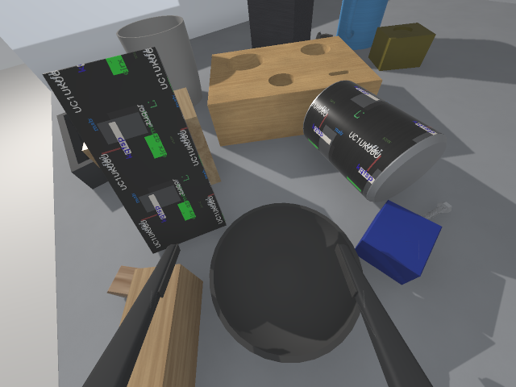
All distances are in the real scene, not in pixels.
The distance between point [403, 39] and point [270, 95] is 26.8 centimeters.
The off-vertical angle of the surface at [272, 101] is 0 deg.
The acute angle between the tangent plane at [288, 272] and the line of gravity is 90 deg.
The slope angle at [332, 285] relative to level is 40 deg.
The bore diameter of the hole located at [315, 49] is 4.2 centimeters.
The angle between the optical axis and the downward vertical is 37 deg.
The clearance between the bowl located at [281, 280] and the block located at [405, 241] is 1.1 centimeters.
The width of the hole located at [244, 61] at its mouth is 5.5 centimeters.
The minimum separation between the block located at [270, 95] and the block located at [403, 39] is 8.4 centimeters.
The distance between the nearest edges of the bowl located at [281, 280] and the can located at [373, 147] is 4.3 centimeters.
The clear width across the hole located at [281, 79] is 3.2 centimeters.
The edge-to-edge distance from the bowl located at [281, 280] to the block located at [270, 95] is 12.4 centimeters.
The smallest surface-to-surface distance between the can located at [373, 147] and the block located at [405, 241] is 0.7 centimeters.
